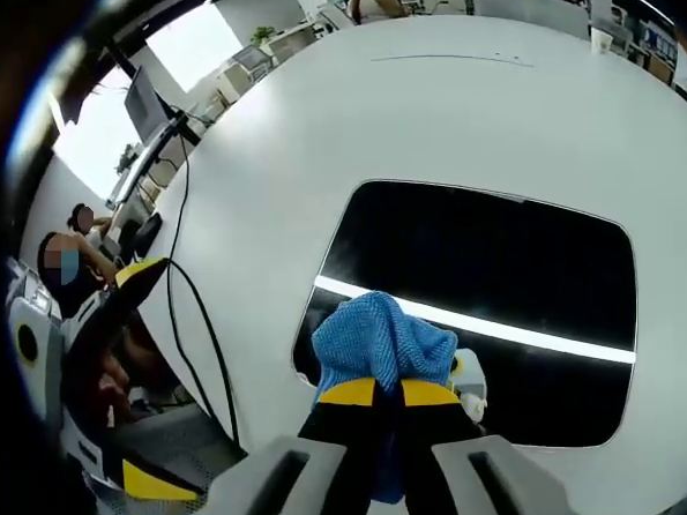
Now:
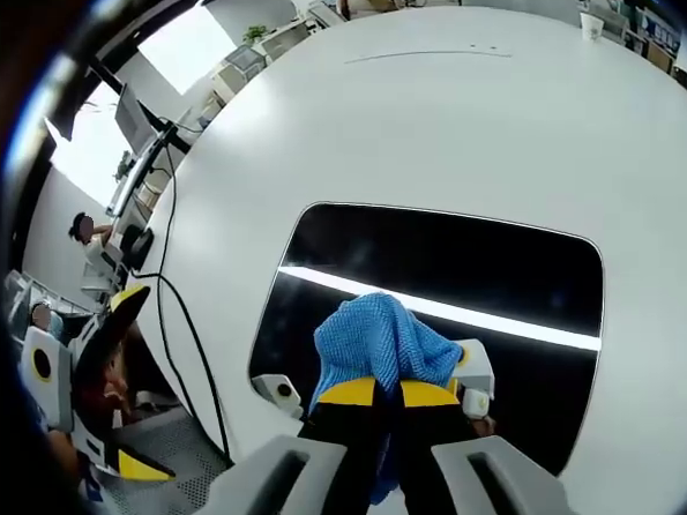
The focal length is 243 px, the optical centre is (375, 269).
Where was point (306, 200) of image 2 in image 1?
[350, 181]
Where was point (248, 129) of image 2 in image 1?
[269, 119]
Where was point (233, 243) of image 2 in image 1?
[263, 224]
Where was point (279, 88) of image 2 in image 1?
[293, 85]
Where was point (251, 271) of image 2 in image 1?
[288, 251]
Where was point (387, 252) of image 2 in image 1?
[447, 228]
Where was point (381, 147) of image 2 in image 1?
[424, 137]
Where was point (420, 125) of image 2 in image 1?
[458, 120]
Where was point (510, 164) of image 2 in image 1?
[543, 159]
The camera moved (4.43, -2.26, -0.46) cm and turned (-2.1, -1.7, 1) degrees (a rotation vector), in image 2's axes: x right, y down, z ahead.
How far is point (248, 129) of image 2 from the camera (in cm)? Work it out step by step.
In image 1: (269, 119)
Lens distortion: too large to triangulate
Depth ~ 33.1 cm
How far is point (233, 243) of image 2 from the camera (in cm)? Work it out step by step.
In image 1: (263, 224)
Lens distortion: too large to triangulate
Depth ~ 22.0 cm
